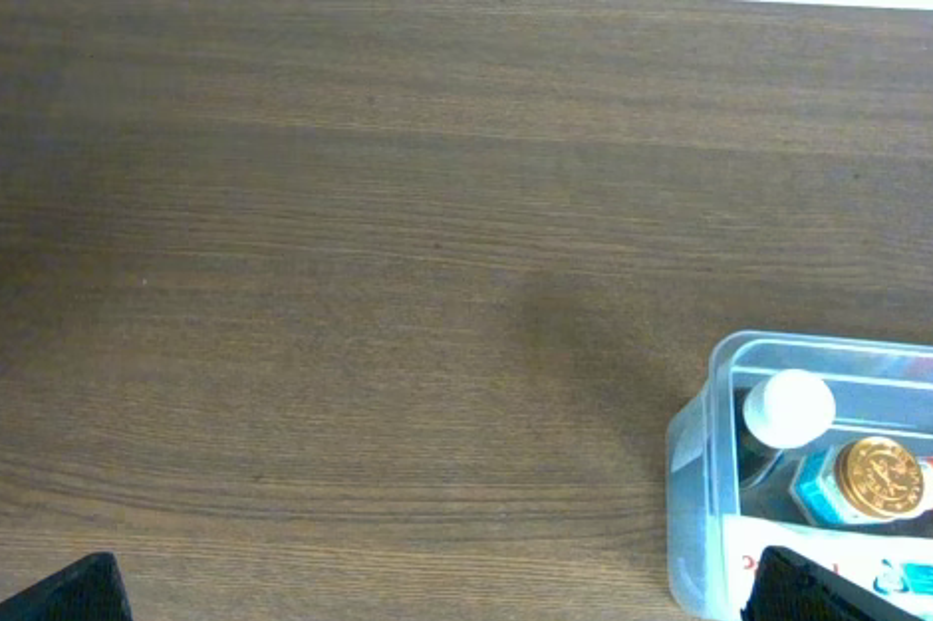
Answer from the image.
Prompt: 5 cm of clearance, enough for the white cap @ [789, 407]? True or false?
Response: true

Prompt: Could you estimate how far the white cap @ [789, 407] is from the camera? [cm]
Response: Approximately 26.5 cm.

